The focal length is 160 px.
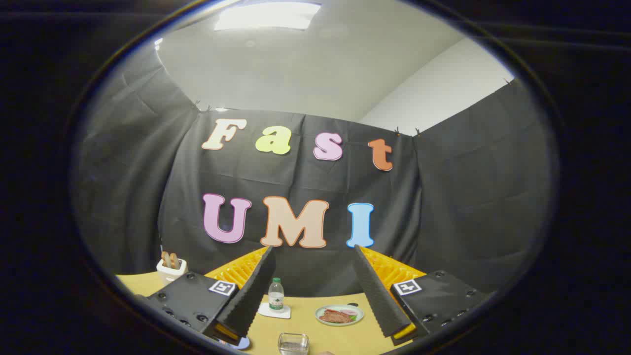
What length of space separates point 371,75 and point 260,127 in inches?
74.03

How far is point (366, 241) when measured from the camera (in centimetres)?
88.0

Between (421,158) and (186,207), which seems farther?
(421,158)

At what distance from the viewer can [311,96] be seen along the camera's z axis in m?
2.33

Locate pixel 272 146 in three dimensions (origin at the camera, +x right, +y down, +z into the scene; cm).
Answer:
(-31.9, -29.6, 105.0)

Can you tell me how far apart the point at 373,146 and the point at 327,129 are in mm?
390

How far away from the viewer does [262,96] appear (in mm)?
2274

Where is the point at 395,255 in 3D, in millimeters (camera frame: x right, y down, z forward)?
(488, 523, 856)

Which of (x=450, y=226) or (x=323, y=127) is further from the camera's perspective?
(x=323, y=127)

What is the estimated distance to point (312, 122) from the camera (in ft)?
3.98

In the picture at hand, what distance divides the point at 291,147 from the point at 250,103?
2.22 m

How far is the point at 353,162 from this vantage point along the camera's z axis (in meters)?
1.08

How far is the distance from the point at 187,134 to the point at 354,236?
1.51m

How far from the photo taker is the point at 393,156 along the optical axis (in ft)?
3.80

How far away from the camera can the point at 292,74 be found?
1830mm

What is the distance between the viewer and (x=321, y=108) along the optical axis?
2.63 metres

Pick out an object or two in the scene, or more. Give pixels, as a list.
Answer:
- small water bottle (276, 295)
- clear glass (293, 343)
- yellow table (345, 340)
- small pale plate (339, 315)
- yellow slotted rack (389, 268)

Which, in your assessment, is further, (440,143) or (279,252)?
(440,143)
